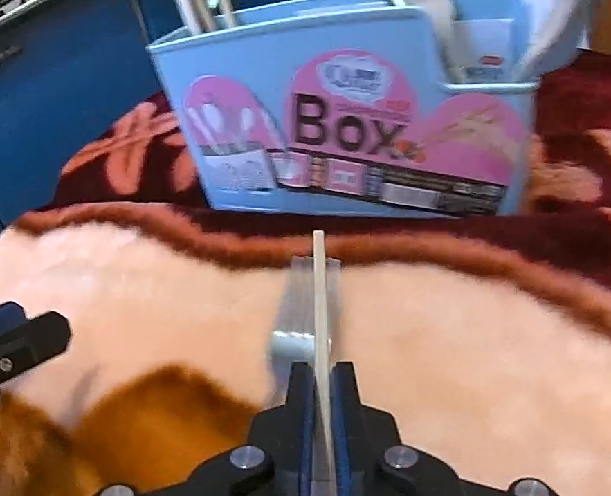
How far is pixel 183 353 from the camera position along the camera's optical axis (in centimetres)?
17.4

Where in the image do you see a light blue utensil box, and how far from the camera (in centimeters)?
[351,126], 18.9 centimeters

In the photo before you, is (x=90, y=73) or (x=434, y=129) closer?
(x=434, y=129)

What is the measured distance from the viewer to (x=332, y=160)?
20.4cm

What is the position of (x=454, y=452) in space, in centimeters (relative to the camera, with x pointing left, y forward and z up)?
(-4.8, 12.0, -6.6)

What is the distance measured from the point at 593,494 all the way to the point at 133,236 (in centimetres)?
26.6

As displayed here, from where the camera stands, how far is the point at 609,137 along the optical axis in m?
0.228

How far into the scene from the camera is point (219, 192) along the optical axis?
24.9 centimetres

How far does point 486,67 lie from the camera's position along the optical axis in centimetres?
20.1

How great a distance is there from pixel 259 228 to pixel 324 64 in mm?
95

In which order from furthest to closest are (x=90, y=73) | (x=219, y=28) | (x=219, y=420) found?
(x=90, y=73) > (x=219, y=28) > (x=219, y=420)

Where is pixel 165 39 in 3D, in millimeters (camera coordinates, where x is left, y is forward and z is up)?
(79, 210, 118)

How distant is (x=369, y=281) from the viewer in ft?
0.600

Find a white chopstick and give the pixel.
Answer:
(321, 299)

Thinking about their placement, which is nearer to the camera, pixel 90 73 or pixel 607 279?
pixel 607 279

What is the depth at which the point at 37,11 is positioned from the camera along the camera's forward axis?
489 millimetres

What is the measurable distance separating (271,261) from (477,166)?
0.109 m

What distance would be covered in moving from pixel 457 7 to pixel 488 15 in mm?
17

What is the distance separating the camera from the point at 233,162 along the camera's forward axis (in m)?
0.227
